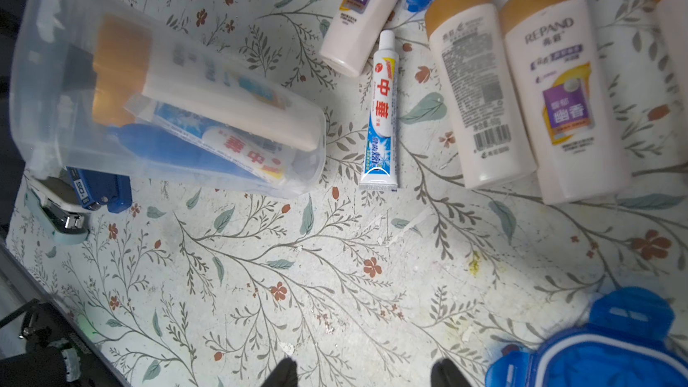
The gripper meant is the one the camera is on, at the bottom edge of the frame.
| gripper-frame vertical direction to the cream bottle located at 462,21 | up |
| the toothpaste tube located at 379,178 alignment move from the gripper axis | 0.6 centimetres to the right / 2.0 centimetres up |
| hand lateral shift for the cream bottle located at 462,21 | 5.7 centimetres to the right |
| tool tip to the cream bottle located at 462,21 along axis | 14.3 centimetres |
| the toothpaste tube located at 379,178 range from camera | 20.3 centimetres |
